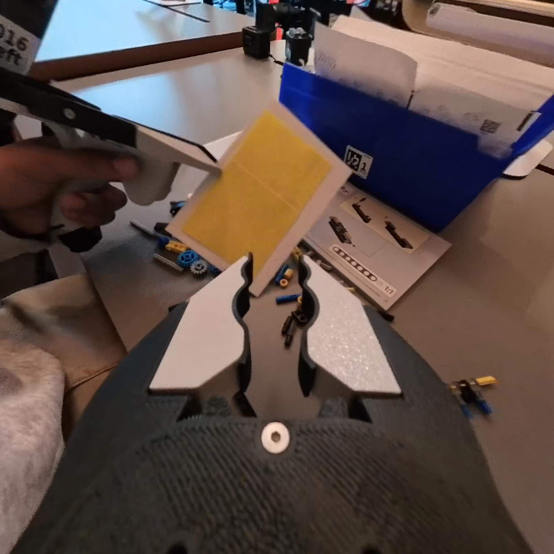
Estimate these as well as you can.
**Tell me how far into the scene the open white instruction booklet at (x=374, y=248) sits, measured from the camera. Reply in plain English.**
Somewhere near 25.3 centimeters.

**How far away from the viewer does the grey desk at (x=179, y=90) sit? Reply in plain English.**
That's 49.7 centimeters.

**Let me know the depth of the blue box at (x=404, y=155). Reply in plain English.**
It's about 25.0 centimeters away.

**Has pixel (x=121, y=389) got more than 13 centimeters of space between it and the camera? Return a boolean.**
False

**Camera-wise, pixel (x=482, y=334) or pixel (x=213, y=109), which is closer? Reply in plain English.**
Looks like pixel (x=482, y=334).

